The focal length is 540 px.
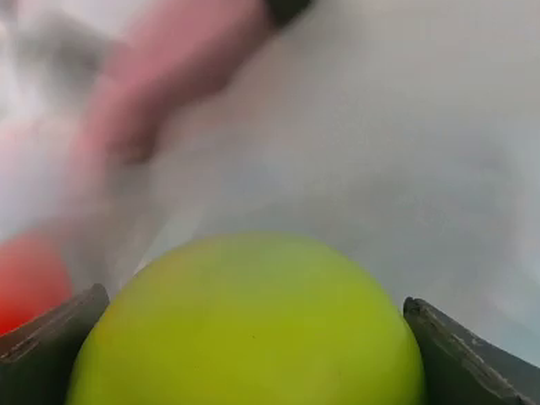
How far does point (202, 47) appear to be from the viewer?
201 millimetres

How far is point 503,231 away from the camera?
0.230m

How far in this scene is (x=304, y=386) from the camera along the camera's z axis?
0.311 ft

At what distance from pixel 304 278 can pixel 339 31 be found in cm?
12.6

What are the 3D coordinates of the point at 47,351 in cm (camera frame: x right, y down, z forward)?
(-4.4, 3.0, 10.5)

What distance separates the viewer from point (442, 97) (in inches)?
8.50

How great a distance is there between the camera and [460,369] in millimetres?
99

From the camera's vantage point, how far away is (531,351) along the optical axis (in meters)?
0.242

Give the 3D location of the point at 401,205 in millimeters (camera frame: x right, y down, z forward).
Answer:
(54, 1, 221)

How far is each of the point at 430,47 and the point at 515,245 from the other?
92mm

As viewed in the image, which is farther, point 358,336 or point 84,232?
point 84,232

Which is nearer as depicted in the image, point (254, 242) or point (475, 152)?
point (254, 242)

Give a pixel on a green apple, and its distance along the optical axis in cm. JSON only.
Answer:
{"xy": [247, 391], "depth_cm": 9.3}

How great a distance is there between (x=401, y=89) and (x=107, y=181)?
0.118 m

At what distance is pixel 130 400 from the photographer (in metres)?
0.095

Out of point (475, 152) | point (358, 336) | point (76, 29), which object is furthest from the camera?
point (475, 152)

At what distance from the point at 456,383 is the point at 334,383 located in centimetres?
2.5

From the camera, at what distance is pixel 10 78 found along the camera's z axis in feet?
0.638
